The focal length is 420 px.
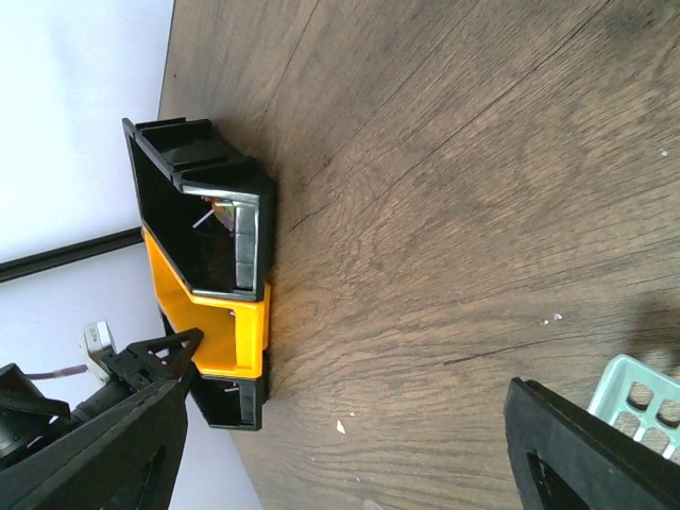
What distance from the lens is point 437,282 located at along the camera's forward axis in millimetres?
247

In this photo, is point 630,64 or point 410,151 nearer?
point 630,64

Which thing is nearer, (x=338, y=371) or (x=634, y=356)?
(x=634, y=356)

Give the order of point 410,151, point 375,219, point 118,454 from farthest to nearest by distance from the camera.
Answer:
1. point 375,219
2. point 410,151
3. point 118,454

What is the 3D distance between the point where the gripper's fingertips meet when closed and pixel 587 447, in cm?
4.8

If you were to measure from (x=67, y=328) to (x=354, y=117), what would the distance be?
2.676 feet

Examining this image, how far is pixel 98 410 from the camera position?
391 mm

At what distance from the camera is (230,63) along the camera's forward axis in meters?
0.358

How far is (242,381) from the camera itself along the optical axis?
18.83 inches

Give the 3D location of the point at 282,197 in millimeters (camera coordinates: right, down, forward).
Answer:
(-48, -50, 361)

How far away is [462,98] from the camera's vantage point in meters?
0.195

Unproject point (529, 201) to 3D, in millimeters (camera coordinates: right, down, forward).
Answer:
(86, -24, 185)

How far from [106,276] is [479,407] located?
861mm

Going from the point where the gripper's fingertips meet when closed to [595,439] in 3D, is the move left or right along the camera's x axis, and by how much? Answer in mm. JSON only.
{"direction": "right", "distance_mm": 40}

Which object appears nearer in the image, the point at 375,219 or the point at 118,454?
the point at 118,454

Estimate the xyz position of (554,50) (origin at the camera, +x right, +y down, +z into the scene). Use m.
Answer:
(0.083, -0.079, 0.158)

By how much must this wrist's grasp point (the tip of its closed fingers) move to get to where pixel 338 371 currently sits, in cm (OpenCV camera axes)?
(-0.1, 7.2, 28.5)

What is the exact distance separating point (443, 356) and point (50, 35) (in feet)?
1.578

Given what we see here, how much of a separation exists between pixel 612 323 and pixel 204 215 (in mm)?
427

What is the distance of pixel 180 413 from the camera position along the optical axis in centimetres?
9.9

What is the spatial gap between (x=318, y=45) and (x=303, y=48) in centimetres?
1.8

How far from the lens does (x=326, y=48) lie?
258 mm

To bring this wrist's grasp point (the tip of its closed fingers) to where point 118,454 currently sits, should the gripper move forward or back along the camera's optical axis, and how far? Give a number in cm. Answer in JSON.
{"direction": "back", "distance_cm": 2.4}

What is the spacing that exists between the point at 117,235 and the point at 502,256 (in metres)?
0.896

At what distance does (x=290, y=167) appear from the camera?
0.335 m

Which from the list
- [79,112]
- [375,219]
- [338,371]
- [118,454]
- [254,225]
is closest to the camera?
[118,454]

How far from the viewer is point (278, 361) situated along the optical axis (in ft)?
1.599
